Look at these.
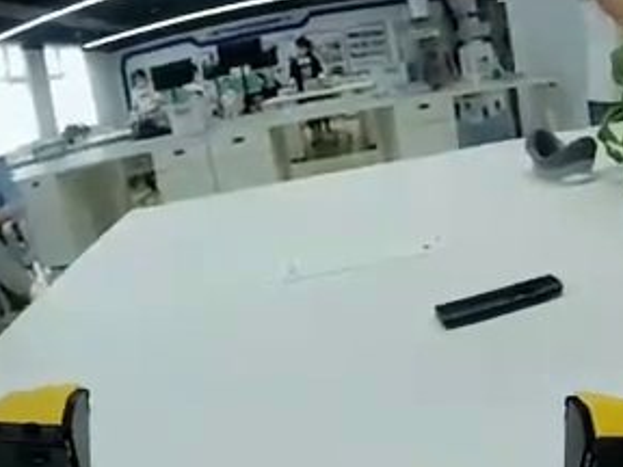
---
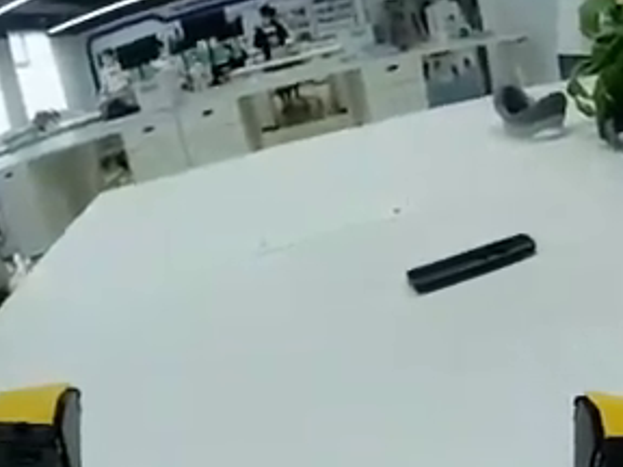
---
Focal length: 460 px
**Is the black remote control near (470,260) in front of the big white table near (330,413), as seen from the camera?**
nope

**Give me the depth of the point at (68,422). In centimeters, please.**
9.2

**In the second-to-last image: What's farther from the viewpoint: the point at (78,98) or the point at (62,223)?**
point at (78,98)

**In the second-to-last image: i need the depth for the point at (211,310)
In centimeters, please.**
61.3

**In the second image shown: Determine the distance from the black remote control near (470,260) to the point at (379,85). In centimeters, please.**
228.1

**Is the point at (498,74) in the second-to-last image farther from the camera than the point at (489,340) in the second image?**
yep

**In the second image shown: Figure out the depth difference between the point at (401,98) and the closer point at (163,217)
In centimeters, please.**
169.0

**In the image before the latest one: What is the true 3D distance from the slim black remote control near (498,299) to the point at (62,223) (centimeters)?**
303.2

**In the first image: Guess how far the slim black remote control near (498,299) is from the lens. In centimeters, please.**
48.2

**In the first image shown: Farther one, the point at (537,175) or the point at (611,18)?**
point at (611,18)

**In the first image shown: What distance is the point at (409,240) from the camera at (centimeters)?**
70.2

